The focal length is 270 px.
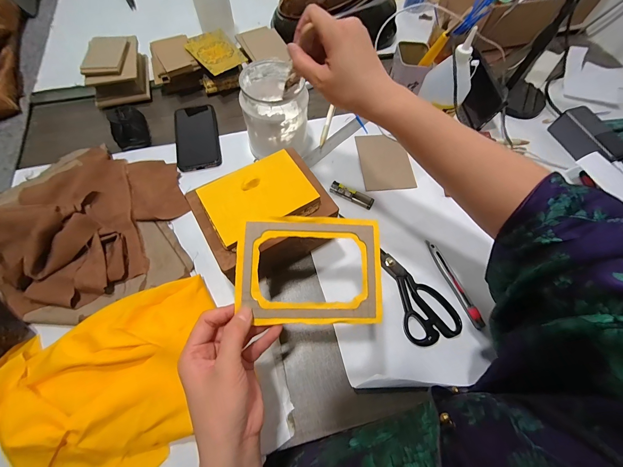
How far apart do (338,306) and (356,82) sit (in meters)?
0.236

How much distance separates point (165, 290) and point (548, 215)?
469 mm

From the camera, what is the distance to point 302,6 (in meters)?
0.657

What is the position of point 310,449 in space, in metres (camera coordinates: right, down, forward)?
(-0.001, 0.252, 0.319)

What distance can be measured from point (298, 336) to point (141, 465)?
23.8cm

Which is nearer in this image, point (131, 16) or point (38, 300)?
point (38, 300)

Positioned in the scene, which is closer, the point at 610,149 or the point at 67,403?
the point at 67,403

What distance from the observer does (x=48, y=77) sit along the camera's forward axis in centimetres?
61.1

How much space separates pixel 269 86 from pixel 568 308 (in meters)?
0.531

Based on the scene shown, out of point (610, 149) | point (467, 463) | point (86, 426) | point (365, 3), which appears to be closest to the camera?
point (467, 463)

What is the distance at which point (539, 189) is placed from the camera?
0.260 m

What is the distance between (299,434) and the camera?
350mm

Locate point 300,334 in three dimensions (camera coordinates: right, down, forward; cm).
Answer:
(-1.6, 14.9, 40.3)

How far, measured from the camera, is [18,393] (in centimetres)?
32.9

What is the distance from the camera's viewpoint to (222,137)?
56.5 cm

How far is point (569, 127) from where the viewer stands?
56.2 centimetres

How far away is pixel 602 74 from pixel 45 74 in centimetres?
131.8

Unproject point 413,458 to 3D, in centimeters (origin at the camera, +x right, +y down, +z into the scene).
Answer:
(8.4, 18.4, 22.4)

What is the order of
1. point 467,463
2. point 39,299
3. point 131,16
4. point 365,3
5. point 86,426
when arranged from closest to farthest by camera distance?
1. point 467,463
2. point 86,426
3. point 39,299
4. point 365,3
5. point 131,16

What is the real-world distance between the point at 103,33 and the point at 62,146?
1.190 ft

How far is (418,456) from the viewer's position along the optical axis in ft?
0.732

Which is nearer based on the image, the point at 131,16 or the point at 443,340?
the point at 443,340

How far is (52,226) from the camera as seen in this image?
414 millimetres
